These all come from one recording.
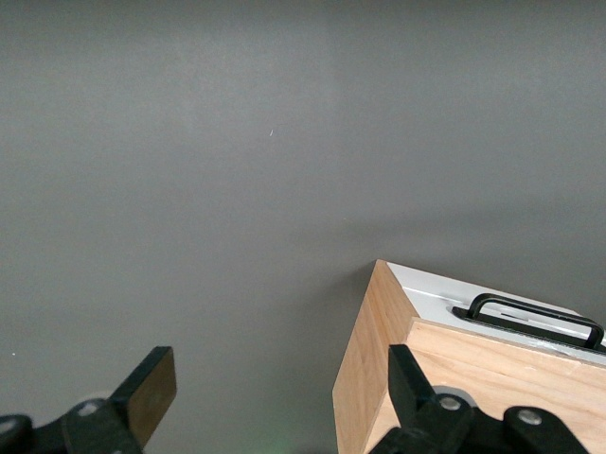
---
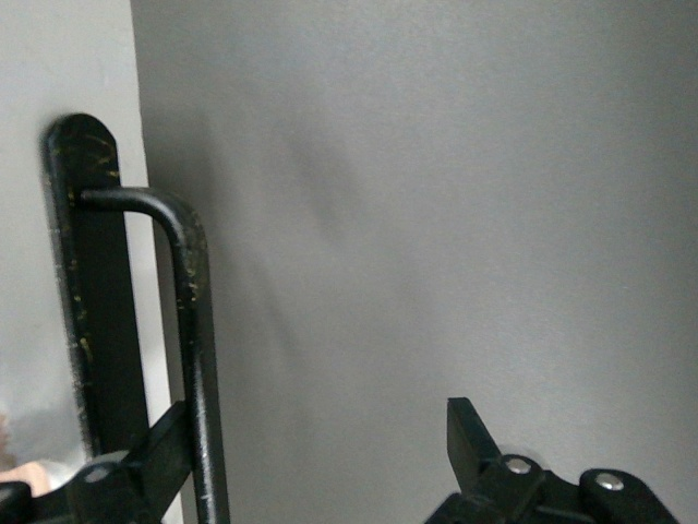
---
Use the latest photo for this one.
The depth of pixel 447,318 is 28.1 cm.
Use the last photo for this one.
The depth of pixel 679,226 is 25.9 cm.
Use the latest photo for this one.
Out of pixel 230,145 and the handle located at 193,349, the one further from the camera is pixel 230,145.
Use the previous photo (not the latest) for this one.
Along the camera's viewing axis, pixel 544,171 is 55.3 cm out.
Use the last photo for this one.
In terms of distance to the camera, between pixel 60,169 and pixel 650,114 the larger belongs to pixel 650,114.
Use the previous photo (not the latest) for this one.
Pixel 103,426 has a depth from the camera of 9.6 cm.
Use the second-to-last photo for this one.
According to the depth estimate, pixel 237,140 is 54.5 cm from the camera.
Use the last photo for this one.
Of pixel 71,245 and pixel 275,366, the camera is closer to pixel 71,245.
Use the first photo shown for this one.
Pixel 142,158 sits 55.2 cm from the camera.
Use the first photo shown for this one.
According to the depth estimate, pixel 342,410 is 55.4 cm from the camera.
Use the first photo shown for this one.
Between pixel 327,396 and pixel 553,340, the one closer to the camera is pixel 553,340.
